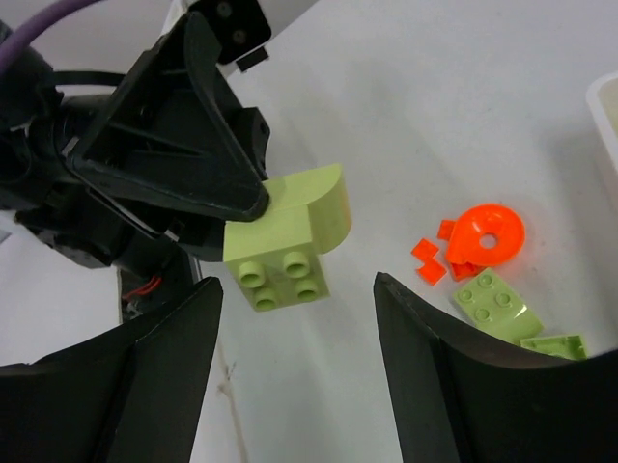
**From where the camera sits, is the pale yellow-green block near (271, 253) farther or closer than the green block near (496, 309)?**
closer

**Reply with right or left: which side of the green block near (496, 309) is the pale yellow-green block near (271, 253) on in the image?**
left

